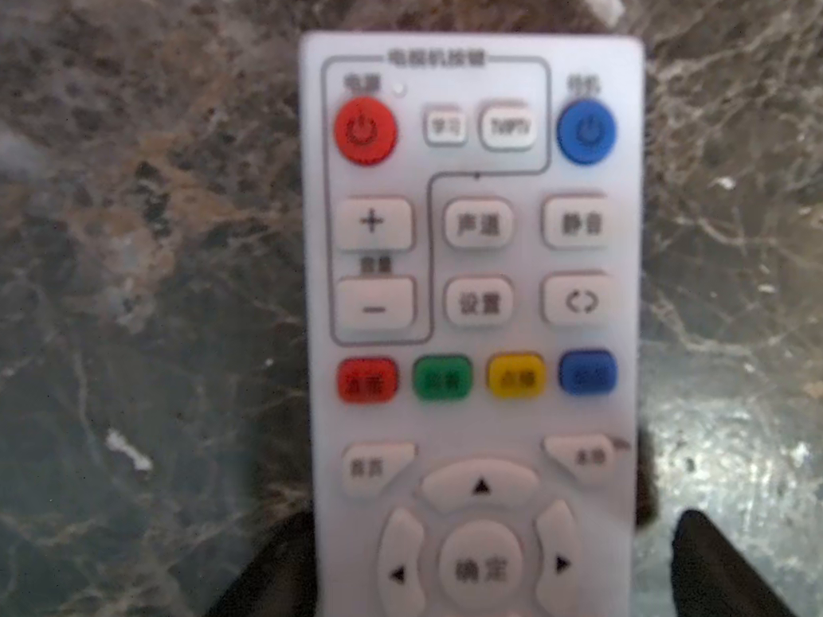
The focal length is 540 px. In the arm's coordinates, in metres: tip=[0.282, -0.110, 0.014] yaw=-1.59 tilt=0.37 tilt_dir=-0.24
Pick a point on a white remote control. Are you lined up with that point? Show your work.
White remote control: at (471, 142)
Spot straight below the gripper: (485, 543)
Error right in the image ≈ -0.003 m
Error up in the image ≈ 0.065 m
Image right, in the arm's axes = (cos(yaw), sin(yaw)) = (cos(-1.59), sin(-1.59)) = (-0.019, -1.000)
Image up, in the arm's axes = (-sin(yaw), cos(yaw)) = (1.000, -0.019)
Move = error right * image right + error up * image up = -0.003 * (-0.019, -1.000) + 0.065 * (1.000, -0.019) = (0.065, 0.002) m
New position = tip + move = (0.282, -0.110) + (0.065, 0.002) = (0.347, -0.108) m
Length of the move = sqrt(0.065^2 + 0.002^2) = 0.065 m
Lined up (within 0.02 m)? 0.065 >= 0.02, so no
